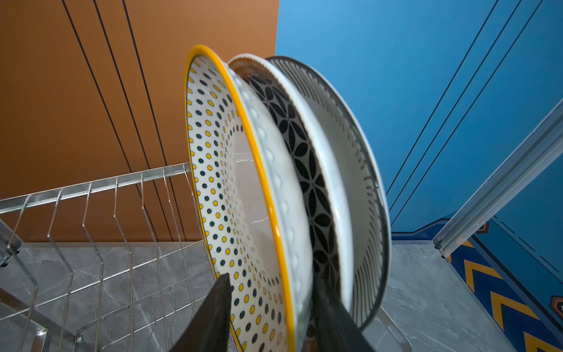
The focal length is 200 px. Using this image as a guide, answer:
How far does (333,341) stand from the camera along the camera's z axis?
0.066 metres

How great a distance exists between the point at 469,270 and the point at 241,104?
814 millimetres

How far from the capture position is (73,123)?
1.125 ft

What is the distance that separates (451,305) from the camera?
48.0cm

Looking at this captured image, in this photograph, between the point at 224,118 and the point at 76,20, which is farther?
the point at 76,20

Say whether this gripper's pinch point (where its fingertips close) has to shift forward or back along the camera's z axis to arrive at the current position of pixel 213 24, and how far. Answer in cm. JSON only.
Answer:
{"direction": "forward", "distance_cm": 18.5}

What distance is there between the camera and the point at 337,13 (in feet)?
0.928

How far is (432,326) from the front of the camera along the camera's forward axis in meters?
0.441

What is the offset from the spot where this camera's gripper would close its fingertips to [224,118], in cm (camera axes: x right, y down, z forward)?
(-4.4, -9.4, 8.3)

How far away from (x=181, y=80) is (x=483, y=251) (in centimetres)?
82.7

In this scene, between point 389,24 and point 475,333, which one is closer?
point 389,24

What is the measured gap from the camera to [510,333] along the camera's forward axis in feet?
1.576

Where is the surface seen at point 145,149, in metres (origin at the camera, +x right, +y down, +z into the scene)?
(-0.250, -0.037, 0.383)

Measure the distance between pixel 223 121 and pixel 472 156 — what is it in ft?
1.912

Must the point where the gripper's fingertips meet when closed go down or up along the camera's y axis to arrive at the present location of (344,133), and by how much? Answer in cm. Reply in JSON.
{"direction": "up", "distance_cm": 6.6}

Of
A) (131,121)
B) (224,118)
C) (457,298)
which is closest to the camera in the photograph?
(224,118)

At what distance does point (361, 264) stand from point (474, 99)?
477 millimetres

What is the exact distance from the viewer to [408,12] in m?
0.290

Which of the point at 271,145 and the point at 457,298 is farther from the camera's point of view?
the point at 457,298

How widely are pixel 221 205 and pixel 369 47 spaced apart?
1.037 feet

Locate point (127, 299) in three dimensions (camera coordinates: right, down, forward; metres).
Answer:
(-0.312, 0.255, 0.418)

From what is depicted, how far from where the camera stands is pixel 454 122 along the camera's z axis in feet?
1.329

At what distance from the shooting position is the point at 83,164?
39.0 cm

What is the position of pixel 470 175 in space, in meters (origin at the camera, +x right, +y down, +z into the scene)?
(0.493, 0.012, 0.497)

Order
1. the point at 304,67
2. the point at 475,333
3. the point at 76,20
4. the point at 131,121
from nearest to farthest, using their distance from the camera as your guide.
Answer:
the point at 304,67 → the point at 76,20 → the point at 131,121 → the point at 475,333

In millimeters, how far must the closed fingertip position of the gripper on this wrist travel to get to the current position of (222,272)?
119

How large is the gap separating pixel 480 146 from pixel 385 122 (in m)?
0.255
